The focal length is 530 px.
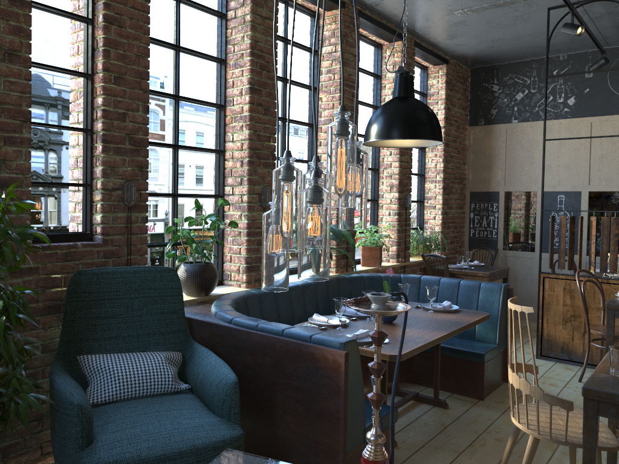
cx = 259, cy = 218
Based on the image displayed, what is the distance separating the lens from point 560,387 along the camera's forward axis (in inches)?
169

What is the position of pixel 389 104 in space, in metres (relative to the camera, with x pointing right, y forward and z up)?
(0.84, 3.45, 0.74)

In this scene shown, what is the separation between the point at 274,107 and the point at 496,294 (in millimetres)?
2318

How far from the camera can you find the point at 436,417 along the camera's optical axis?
144 inches

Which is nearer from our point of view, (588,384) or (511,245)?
(588,384)

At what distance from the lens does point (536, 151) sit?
6.68m

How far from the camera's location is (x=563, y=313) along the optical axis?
16.2 feet

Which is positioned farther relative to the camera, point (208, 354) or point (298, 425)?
point (208, 354)

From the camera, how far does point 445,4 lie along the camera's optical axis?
195 inches

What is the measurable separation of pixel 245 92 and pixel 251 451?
2.42 metres

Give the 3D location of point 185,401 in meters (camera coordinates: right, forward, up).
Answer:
(-0.34, 2.52, -0.87)

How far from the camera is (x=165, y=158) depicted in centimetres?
366

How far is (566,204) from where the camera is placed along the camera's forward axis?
648 cm

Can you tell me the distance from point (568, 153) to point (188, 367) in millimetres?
5718

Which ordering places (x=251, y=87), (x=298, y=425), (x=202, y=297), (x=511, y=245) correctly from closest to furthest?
(x=298, y=425) → (x=202, y=297) → (x=251, y=87) → (x=511, y=245)

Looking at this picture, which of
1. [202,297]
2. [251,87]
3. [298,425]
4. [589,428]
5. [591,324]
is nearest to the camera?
[589,428]

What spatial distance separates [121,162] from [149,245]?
71 cm

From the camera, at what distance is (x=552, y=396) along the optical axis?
2298 millimetres

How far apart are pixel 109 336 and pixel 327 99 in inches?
121

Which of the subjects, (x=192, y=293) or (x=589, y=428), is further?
(x=192, y=293)

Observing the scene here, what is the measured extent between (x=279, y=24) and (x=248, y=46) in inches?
32.9

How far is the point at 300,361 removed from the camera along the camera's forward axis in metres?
2.55

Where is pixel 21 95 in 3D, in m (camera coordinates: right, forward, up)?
(-1.16, 2.61, 0.60)
